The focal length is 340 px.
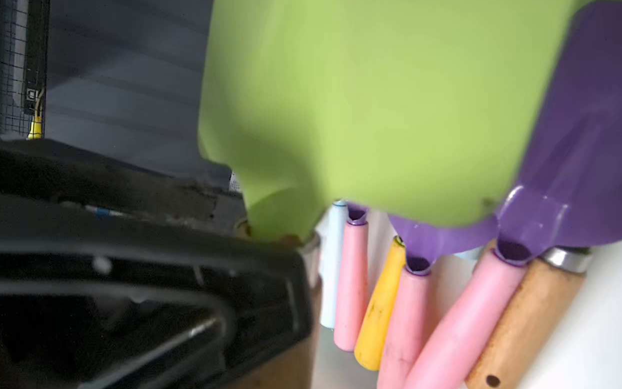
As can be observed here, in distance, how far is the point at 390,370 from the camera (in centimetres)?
21.5

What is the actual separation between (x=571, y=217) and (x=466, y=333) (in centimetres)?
6.6

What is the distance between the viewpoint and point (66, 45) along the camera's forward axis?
48.3cm

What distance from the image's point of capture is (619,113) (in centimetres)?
14.1

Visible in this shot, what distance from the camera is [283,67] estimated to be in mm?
64

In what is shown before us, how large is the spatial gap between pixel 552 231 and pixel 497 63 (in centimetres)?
12.7

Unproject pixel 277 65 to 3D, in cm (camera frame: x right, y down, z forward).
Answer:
(-0.7, -2.2, 6.4)

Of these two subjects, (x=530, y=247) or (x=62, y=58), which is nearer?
(x=530, y=247)

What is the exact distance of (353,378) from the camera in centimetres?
25.4

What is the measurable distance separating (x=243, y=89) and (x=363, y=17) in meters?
0.027

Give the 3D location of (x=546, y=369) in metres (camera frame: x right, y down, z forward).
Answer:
(0.117, 0.083, 0.176)

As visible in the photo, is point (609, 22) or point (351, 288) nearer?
point (609, 22)

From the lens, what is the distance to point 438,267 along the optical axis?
8.17 inches

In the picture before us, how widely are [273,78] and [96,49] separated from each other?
0.575m

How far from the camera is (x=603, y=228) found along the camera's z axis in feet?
0.469

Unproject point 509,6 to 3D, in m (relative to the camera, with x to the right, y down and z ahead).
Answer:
(0.025, -0.023, 0.049)

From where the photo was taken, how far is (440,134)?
5.5 centimetres

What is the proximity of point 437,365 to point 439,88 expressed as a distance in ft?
0.551

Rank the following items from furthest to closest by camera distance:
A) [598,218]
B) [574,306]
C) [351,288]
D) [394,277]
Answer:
[351,288] → [394,277] → [574,306] → [598,218]

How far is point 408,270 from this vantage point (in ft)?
0.652

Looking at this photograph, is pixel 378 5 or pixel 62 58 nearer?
pixel 378 5

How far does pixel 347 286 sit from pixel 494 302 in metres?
0.107

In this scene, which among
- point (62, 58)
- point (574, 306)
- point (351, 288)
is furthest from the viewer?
point (62, 58)
